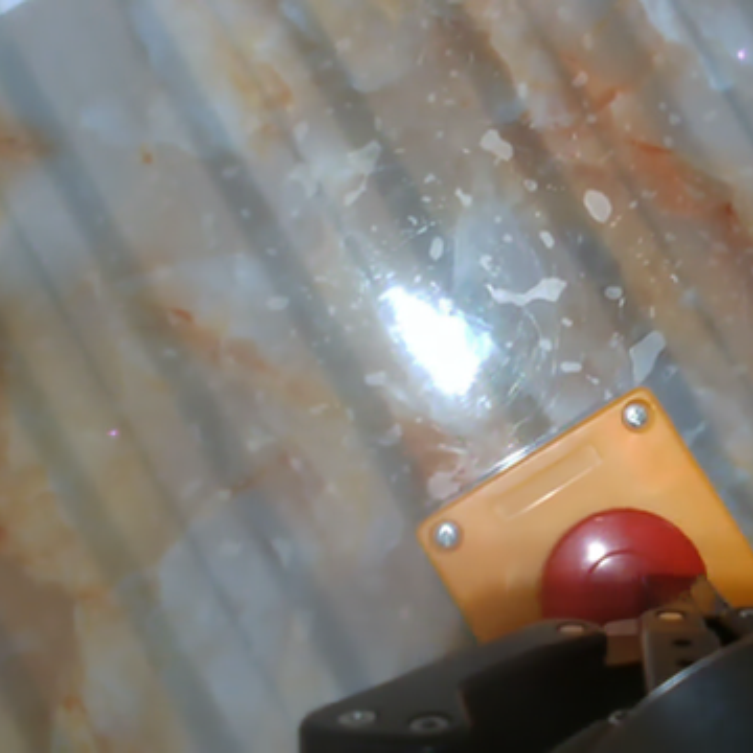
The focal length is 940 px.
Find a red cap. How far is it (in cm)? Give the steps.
Location: (624, 561)
Endpoints: (542, 602), (681, 533)
Size in pixels = sqrt((681 - 542)^2 + (602 - 533)^2) = 155 px
True size: about 3.5 cm
Depth = focal length * true size / size in pixels = 940 * 3.5 / 155 = 21.2 cm
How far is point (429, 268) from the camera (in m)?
0.311
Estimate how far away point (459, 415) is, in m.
0.307
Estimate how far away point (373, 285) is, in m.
0.310
